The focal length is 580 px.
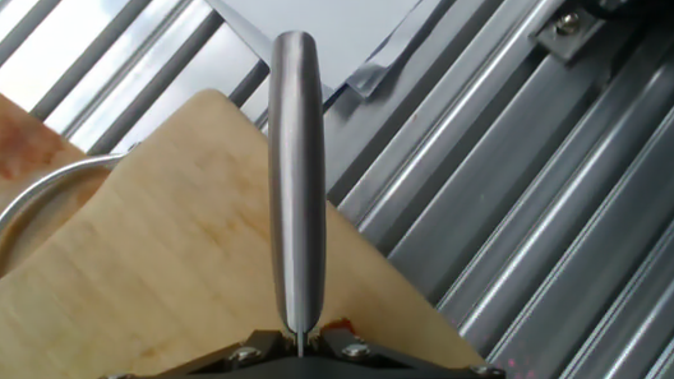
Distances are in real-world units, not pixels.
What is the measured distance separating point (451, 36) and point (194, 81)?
5.94 inches

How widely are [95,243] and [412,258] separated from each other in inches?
6.73

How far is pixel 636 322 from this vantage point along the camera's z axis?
0.328 m

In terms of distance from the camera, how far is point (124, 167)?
30.2 centimetres

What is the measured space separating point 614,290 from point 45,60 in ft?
1.131

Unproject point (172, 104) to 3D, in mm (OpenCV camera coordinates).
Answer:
(-93, -49, 324)

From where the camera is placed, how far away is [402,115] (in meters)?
0.332

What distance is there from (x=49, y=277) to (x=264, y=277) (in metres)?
0.111

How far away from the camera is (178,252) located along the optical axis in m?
0.300

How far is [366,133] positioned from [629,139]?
5.93 inches

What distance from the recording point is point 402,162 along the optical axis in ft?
1.081

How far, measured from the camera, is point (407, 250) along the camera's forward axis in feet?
1.065

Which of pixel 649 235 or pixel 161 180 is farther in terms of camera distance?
pixel 649 235

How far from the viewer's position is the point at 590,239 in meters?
0.332

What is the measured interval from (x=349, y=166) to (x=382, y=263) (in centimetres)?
5.9

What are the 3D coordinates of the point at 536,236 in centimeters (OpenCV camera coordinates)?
(11.2, 2.6, 33.0)

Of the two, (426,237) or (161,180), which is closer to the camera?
(161,180)

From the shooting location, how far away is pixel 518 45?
340 mm

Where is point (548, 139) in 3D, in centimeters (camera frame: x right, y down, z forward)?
(12.1, -2.9, 33.6)

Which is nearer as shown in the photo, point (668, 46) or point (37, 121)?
point (37, 121)

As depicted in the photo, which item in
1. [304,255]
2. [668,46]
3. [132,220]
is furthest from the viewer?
[668,46]

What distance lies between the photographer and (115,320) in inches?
11.57

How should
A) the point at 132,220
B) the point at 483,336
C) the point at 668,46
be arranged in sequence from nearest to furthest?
the point at 132,220
the point at 483,336
the point at 668,46
